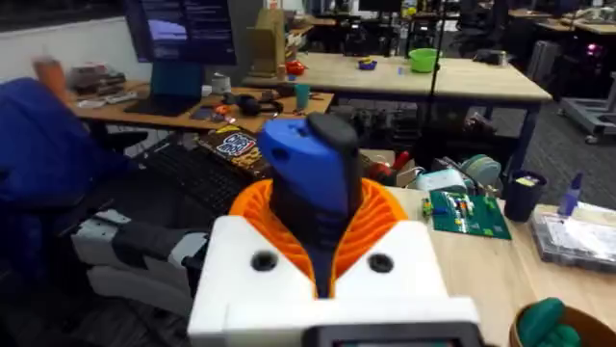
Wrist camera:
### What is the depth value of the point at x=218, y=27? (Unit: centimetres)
Around 180.5 cm

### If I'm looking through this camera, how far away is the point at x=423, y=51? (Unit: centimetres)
Around 261.8 cm

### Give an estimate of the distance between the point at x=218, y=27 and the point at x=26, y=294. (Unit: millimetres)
Around 1640 mm

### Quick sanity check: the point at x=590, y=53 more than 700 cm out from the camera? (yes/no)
No

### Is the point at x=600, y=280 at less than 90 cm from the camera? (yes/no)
Yes

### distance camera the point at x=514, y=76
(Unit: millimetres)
Around 2429 mm

